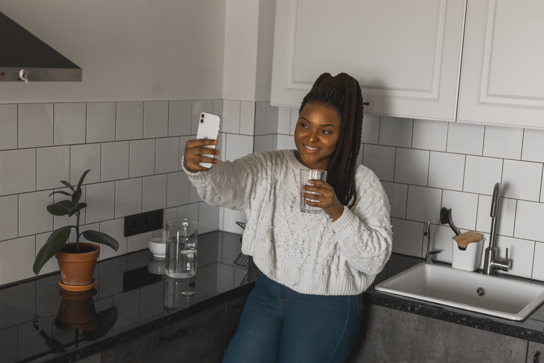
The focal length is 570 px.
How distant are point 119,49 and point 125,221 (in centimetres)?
64

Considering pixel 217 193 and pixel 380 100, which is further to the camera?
pixel 380 100

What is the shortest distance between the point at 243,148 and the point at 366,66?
72 centimetres

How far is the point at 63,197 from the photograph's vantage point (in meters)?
1.96

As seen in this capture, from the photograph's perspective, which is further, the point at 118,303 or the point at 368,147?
the point at 368,147

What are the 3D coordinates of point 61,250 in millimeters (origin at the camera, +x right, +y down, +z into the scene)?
(-676, 220, 1830)

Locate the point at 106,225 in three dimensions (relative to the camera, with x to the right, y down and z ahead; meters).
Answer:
(-0.62, 0.16, 2.12)

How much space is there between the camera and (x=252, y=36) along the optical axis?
2492 mm

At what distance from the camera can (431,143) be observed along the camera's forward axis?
233 centimetres

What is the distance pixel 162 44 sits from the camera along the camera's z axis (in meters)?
2.26

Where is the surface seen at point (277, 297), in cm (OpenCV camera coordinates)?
(2, 38, 184)

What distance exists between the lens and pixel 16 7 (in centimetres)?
172

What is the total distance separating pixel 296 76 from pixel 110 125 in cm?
73

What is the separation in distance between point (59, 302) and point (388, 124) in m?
1.46

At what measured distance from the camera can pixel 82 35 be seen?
1.93 metres

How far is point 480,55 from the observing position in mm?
1853

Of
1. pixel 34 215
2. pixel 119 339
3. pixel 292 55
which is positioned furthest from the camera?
pixel 292 55

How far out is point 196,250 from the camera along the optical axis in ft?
6.66

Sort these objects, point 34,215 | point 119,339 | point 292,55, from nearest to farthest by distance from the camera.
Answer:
point 119,339
point 34,215
point 292,55

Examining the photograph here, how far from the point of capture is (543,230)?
2.14m

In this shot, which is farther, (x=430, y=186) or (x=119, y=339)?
(x=430, y=186)

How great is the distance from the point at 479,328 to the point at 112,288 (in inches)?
45.9

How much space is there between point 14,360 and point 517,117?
1.59 metres
